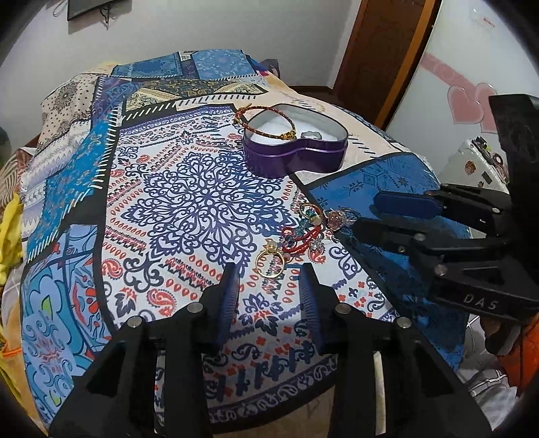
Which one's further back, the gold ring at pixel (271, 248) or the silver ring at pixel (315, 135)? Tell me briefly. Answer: the silver ring
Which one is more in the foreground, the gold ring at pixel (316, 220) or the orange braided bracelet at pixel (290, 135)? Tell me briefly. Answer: the gold ring
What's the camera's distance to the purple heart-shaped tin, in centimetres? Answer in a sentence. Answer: It's about 17.2 centimeters away.
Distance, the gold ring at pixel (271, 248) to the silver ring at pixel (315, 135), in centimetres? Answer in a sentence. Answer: That's roughly 12.7 centimeters.
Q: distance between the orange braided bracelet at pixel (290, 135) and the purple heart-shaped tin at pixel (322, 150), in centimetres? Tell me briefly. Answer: Looks like 3.8 centimeters.
